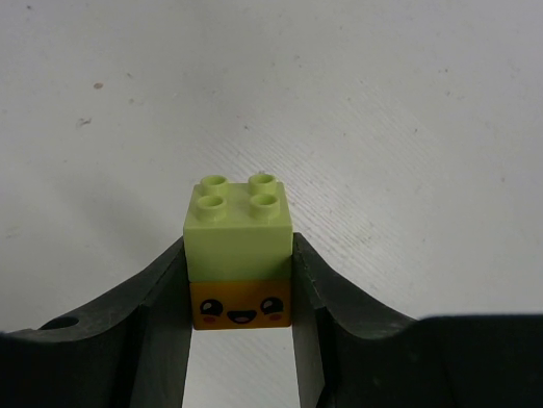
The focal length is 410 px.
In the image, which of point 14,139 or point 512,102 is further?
point 512,102

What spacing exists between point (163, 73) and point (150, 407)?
24.9cm

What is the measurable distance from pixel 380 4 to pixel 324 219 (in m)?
0.18

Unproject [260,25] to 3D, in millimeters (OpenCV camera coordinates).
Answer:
(-8, -134, 304)

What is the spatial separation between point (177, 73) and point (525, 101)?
0.29 metres

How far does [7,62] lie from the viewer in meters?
0.26

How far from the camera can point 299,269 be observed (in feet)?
0.37

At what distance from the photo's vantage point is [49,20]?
0.887 ft

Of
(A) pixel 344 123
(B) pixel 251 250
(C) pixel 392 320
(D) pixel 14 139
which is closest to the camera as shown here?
(C) pixel 392 320

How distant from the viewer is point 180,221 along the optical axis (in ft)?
0.94

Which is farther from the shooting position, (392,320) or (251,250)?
(251,250)

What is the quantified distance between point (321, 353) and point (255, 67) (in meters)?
0.27

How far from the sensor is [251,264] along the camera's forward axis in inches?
4.89

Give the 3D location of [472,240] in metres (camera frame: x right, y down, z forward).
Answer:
(0.162, 0.030, 0.336)

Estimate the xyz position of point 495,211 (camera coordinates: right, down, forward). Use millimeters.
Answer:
(184, 6, 342)

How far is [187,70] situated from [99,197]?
0.11m

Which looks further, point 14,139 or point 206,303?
point 14,139

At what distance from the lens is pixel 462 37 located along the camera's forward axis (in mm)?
342

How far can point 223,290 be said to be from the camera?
0.13 meters

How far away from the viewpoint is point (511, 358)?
1.27 inches

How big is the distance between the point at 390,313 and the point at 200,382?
0.788ft

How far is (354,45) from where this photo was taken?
320 mm

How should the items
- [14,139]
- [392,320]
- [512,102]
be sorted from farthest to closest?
[512,102], [14,139], [392,320]
